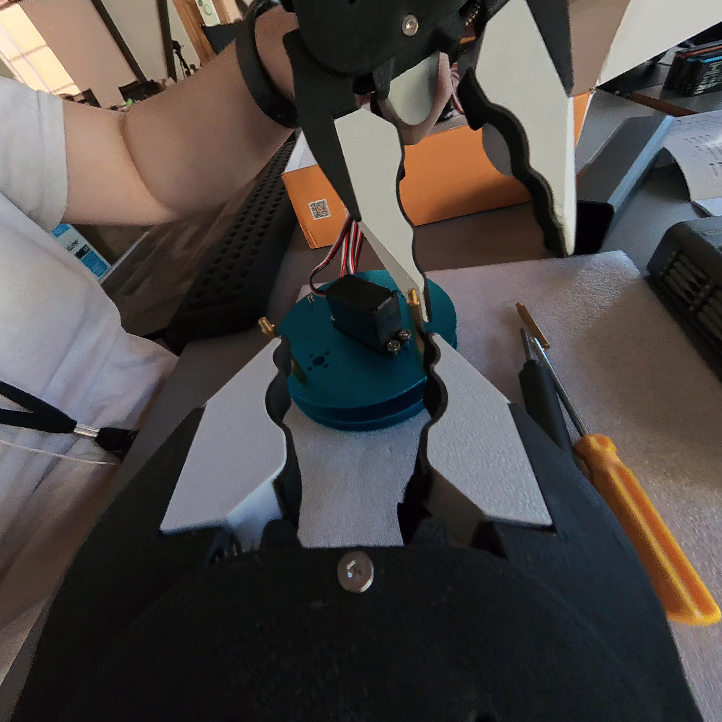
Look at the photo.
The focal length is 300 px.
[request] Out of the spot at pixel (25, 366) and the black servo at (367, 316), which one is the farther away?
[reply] the spot at pixel (25, 366)
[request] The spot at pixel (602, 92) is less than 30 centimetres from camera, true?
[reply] Nope
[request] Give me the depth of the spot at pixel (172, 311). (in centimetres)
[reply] Roughly 53.6 centimetres from the viewpoint.
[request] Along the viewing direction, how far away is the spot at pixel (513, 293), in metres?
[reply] About 0.240 metres.
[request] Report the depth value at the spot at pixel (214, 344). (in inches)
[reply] 11.5 inches.
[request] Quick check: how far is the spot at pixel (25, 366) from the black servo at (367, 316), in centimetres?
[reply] I get 24.7 centimetres.
